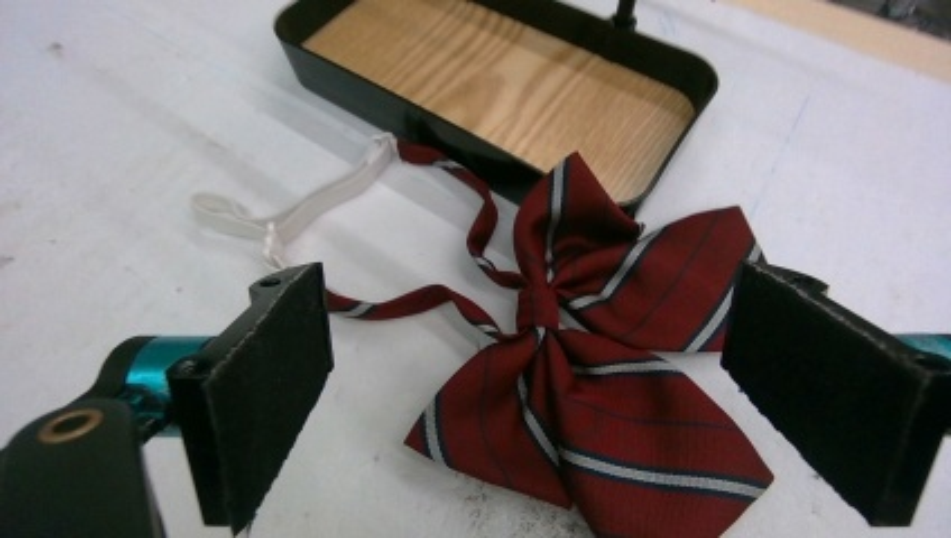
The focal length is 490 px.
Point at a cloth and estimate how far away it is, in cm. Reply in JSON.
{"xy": [566, 418], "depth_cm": 16.4}
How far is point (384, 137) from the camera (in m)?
0.222
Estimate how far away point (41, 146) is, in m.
0.242
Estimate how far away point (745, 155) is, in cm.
22.9
